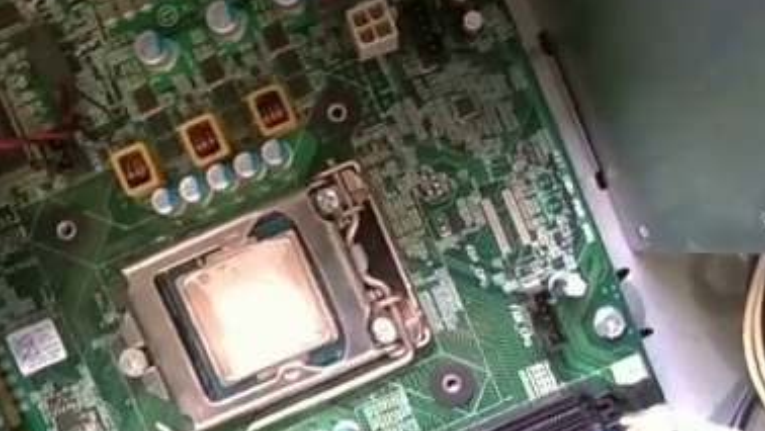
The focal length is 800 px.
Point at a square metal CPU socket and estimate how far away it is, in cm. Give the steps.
Location: (284, 302)
Edges: (149, 364), (395, 253)
Apparent size = sqrt((395 - 149)^2 + (364 - 253)^2) = 270 px
Actual size ≈ 6.8 cm
Distance = focal length * actual size / apparent size = 800 * 6.8 / 270 = 20.1 cm
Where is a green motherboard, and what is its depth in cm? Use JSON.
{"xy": [262, 69], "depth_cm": 20.2}
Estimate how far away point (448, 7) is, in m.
0.197
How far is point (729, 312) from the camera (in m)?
0.217
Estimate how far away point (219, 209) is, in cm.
20.3
